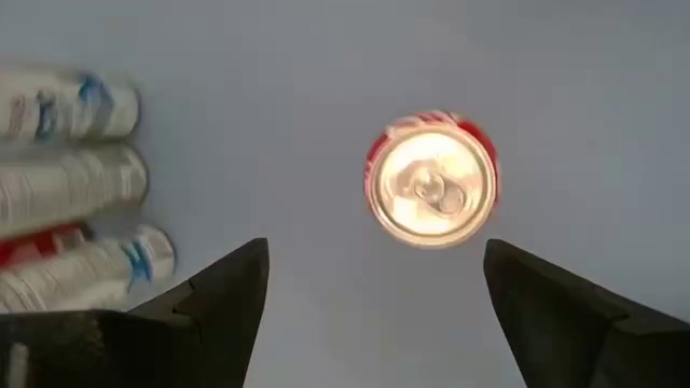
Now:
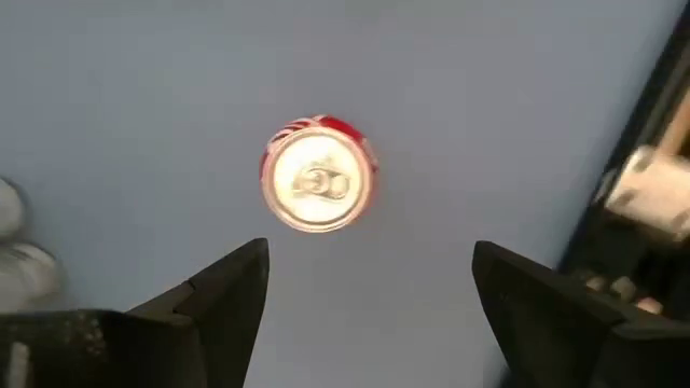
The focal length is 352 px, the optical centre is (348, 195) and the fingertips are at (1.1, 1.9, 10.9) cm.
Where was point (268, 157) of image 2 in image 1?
[385, 141]
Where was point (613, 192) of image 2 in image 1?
out of view
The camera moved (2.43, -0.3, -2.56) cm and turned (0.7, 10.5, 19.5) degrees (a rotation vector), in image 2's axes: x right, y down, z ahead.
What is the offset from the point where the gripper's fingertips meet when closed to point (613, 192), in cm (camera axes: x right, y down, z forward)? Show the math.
Match in image 1: out of view, so can't triangulate
Depth by eye: about 26.7 cm
Right of the camera: about 20.4 cm
Down from the camera: about -0.3 cm
Offset = (right, down, depth) - fingertips = (20.4, -0.3, 26.7) - (1.1, 1.9, 10.9) = (19.3, -2.2, 15.8) cm
Would the fingertips close on that exact spot? no
